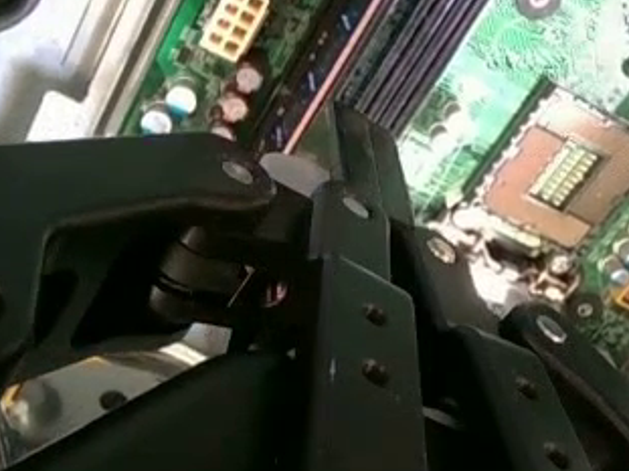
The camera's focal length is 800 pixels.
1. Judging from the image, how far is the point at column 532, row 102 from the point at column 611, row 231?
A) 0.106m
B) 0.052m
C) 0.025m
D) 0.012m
B
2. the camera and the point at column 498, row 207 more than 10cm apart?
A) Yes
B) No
A
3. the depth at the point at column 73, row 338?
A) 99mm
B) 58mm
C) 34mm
A
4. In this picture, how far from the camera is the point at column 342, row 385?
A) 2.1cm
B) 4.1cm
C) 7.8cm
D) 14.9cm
C
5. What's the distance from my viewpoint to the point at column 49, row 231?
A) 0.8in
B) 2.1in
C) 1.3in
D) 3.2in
D
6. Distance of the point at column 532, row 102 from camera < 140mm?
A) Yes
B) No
B
